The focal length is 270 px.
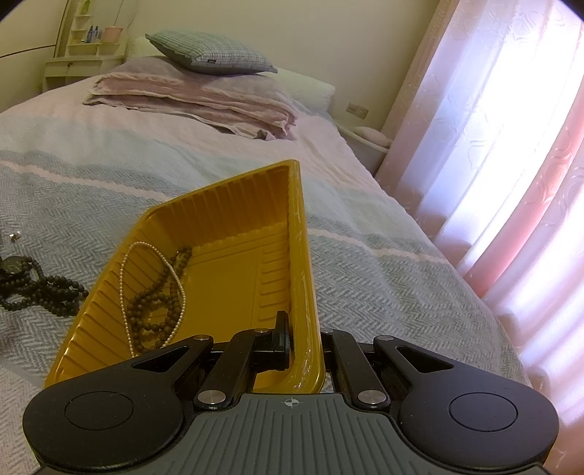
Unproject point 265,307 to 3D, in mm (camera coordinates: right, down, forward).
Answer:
(-19, 41, 200)

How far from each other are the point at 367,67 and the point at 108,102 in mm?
1748

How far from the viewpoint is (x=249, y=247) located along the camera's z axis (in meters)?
0.277

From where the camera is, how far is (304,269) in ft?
0.432

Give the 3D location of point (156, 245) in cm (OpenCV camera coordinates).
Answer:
(-15.6, -0.8, 29.0)

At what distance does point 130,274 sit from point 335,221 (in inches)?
13.91

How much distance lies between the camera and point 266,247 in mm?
262

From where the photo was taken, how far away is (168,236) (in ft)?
1.022

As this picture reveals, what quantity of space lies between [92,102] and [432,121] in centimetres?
166.5

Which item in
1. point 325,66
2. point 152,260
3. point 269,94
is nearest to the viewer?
point 152,260

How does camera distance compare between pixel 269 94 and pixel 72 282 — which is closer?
pixel 72 282

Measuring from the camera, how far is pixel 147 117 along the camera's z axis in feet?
2.134

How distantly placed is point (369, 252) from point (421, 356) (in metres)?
0.389

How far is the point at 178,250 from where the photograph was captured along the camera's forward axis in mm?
315

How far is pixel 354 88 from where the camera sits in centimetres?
174.3

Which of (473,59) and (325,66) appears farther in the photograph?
(325,66)

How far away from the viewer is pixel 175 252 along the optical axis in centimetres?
31.3

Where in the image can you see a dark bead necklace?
[39, 292]

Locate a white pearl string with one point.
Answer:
(126, 292)
